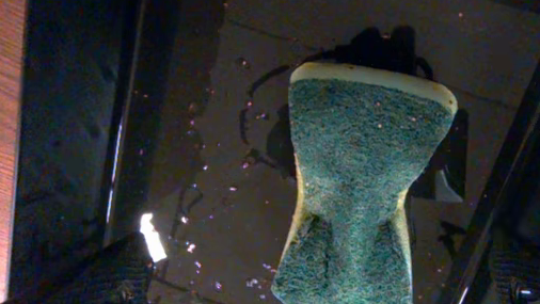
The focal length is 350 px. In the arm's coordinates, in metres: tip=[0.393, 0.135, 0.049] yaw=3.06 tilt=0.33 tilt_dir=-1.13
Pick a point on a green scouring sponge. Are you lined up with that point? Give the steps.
Green scouring sponge: pixel (361, 180)
Going straight down, the gripper lands at: (333, 209)
Offset right in the picture ≈ 0.009 m
Offset up in the picture ≈ 0.011 m
Picture right, in the arm's axes = (cos(yaw), sin(yaw)) = (cos(3.06), sin(3.06)) = (-0.997, 0.082)
Picture up, in the arm's axes = (-sin(yaw), cos(yaw)) = (-0.082, -0.997)
Move = offset right * picture right + offset up * picture up = 0.009 * (-0.997, 0.082) + 0.011 * (-0.082, -0.997) = (-0.010, -0.010) m
Goal = tip + move = (0.393, 0.135) + (-0.010, -0.010) = (0.383, 0.125) m
Length of the move = sqrt((-0.010)^2 + (-0.010)^2) = 0.014 m
Lined up (within 0.02 m)? 0.014 < 0.02, so yes
